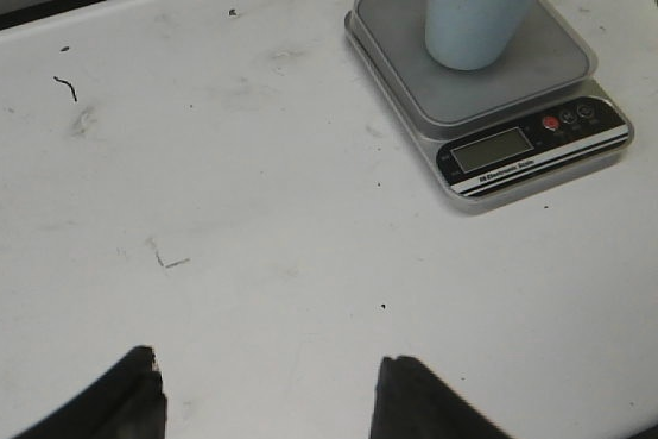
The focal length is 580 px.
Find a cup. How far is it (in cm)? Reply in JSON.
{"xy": [469, 32], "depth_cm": 38.6}
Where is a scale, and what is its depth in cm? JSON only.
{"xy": [504, 131], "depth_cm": 41.5}
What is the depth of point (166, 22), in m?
0.511
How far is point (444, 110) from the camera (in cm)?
40.9
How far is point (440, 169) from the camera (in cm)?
40.4
